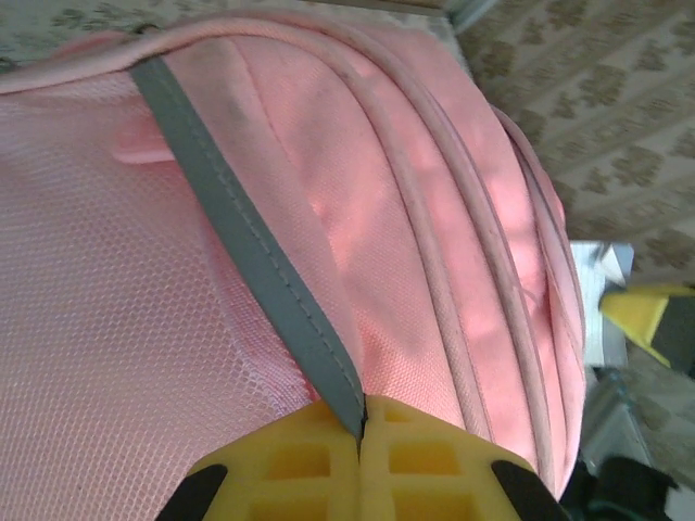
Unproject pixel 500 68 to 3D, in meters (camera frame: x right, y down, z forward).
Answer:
(0.280, -0.362, 0.791)

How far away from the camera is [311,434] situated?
73 millimetres

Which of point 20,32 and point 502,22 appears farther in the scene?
point 502,22

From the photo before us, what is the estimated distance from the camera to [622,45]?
63.9cm

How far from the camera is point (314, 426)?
7.6 centimetres

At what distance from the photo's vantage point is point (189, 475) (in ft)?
0.201

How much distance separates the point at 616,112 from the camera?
2.190 feet

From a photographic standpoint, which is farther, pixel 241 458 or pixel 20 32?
pixel 20 32

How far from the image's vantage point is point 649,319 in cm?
28.8

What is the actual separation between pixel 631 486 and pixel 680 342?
302 mm

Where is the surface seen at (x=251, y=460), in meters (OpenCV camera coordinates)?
(-0.016, 0.031, 0.065)

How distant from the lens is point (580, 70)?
2.264 feet

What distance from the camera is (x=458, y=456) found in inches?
2.60

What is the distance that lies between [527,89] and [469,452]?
2.734 ft

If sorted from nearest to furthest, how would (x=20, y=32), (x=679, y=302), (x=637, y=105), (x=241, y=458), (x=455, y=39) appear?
1. (x=241, y=458)
2. (x=679, y=302)
3. (x=20, y=32)
4. (x=637, y=105)
5. (x=455, y=39)

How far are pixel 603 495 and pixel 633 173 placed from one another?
1.575 feet

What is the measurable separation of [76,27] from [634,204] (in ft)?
2.573
